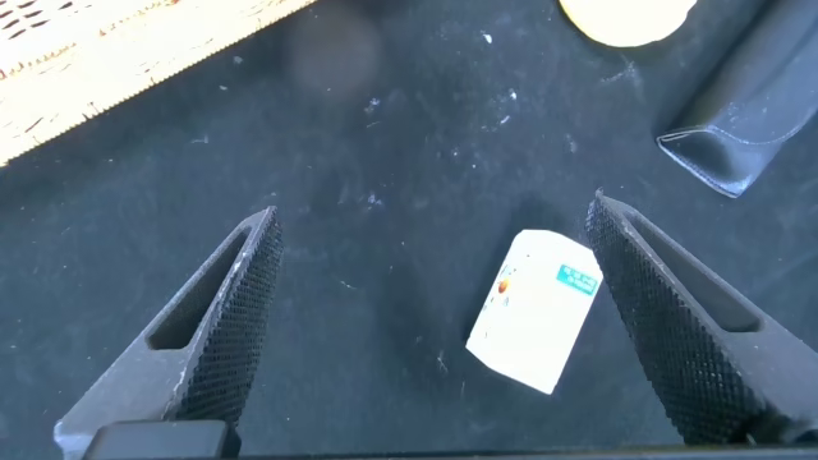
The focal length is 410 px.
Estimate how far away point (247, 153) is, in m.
0.230
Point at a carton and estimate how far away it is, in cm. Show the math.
Pixel: (537, 307)
Endpoints: (506, 375), (567, 238)
Apparent span = sqrt((567 - 506)**2 + (375 - 238)**2) = 150 px
True span ~ 7.8 cm
Depth = focal length * true span / apparent span = 410 * 7.8 / 150 = 21.3 cm
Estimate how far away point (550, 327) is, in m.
0.215
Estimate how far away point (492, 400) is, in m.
0.253
